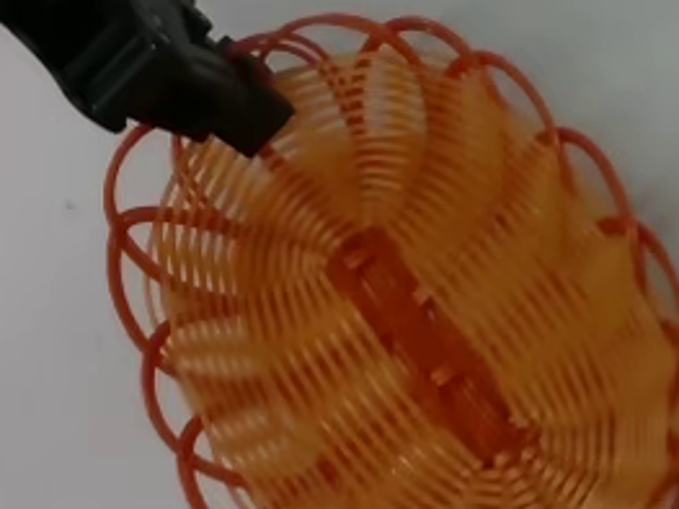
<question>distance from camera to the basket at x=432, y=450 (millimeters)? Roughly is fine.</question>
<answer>330 millimeters</answer>
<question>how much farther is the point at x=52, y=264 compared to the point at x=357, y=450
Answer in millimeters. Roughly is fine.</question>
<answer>69 millimeters</answer>
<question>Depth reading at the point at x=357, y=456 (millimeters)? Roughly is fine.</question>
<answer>332 millimeters</answer>
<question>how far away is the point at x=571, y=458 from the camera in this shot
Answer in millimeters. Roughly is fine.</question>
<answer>328 millimeters</answer>
